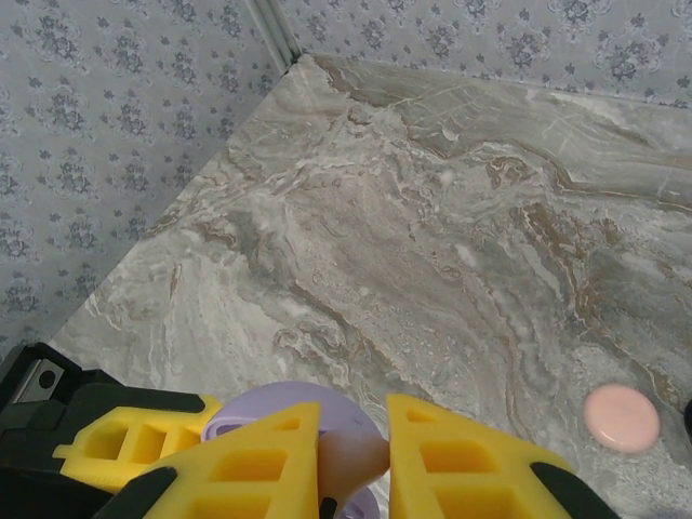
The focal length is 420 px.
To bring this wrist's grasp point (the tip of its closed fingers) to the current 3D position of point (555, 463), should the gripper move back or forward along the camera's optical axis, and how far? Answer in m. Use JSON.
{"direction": "back", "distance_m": 0.030}

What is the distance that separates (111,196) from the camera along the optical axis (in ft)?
2.08

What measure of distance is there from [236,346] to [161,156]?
374 mm

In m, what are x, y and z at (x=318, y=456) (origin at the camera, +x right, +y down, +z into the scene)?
(-0.006, 0.041, 0.087)

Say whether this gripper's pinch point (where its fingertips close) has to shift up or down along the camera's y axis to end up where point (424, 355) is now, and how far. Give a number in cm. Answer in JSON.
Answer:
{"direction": "down", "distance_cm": 5.5}

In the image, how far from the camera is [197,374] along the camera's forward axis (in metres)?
0.47

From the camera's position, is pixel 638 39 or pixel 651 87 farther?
pixel 651 87

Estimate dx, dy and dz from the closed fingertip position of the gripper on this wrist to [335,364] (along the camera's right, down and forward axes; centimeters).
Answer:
(-1.3, 7.0, 33.2)

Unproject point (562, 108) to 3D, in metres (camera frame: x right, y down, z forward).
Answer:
(0.258, -0.182, 0.502)

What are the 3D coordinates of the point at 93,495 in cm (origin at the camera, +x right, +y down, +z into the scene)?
(-7.6, 7.1, 12.5)

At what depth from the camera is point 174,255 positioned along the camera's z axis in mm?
580

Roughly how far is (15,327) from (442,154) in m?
0.63

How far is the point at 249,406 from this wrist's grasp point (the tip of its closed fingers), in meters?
0.03

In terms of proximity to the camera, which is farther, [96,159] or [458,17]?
[96,159]

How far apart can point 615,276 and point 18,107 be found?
687 mm

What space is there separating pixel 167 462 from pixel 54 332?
28.02 inches

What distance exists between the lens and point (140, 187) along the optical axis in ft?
2.18

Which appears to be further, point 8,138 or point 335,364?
point 8,138

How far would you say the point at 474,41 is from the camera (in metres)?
0.56

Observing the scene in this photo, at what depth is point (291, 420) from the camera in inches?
3.20

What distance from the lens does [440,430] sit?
7.4 centimetres

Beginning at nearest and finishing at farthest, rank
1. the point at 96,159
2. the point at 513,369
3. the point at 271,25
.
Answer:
the point at 513,369
the point at 96,159
the point at 271,25

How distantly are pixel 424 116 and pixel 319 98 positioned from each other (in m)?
0.18

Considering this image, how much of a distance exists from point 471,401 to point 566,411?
0.07 metres

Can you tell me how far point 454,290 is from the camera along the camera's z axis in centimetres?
42.7

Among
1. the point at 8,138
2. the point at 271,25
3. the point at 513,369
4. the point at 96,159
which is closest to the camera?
the point at 513,369

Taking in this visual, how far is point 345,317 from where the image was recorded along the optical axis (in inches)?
17.70
